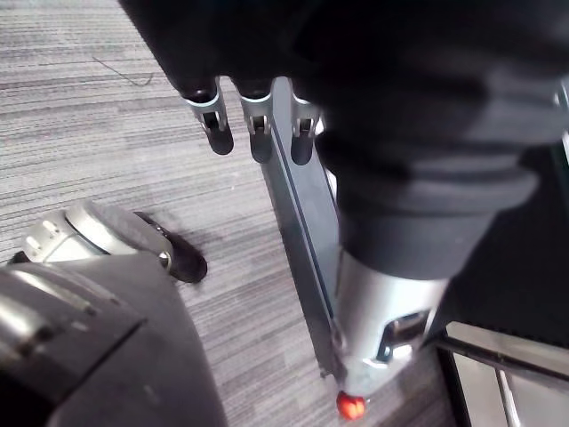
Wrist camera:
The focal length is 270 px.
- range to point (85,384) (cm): 8
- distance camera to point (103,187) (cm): 51
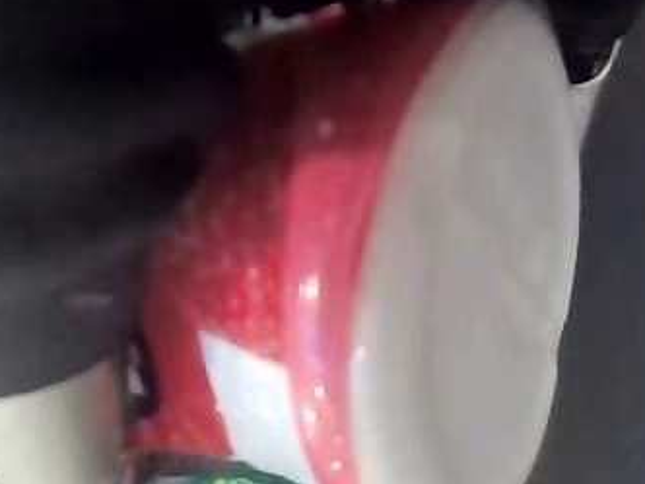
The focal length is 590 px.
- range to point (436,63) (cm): 6
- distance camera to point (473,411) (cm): 7
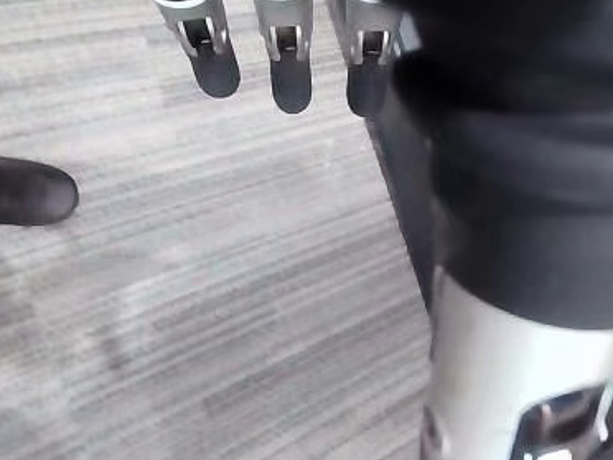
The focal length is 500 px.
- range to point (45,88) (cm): 57
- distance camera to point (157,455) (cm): 57
